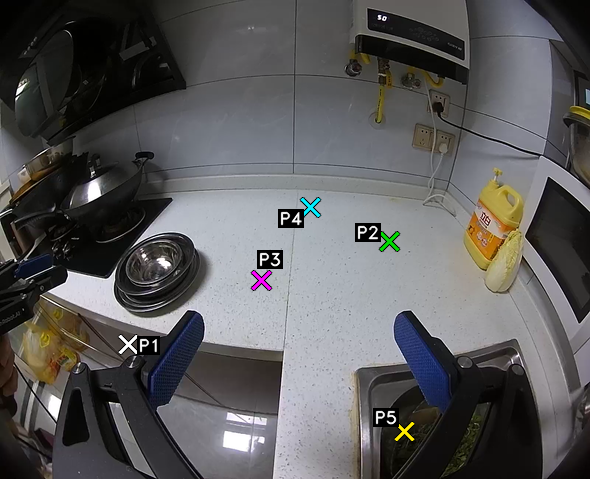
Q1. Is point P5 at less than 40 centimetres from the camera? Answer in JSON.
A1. {"value": true}

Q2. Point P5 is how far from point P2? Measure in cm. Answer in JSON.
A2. {"value_cm": 44.6}

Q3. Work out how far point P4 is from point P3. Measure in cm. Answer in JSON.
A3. {"value_cm": 32.1}

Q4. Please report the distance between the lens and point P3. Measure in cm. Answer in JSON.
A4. {"value_cm": 44.2}

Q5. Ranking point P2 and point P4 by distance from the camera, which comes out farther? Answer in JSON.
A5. {"value": "point P4"}

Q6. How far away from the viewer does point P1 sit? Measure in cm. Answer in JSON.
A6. {"value_cm": 44.5}

